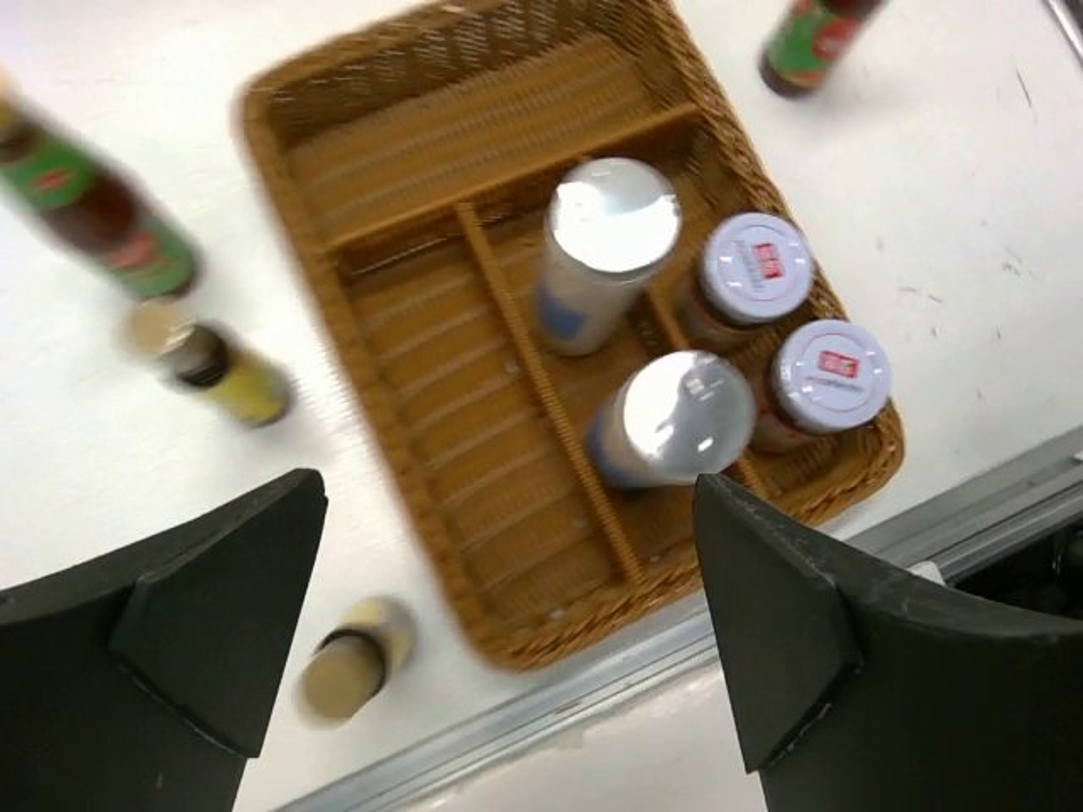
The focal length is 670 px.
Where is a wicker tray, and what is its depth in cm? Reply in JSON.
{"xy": [415, 142], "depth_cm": 46.7}
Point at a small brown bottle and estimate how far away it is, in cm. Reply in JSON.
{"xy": [76, 195], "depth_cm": 31.8}
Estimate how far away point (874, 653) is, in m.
0.070
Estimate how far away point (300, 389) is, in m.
0.438
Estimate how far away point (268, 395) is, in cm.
39.5
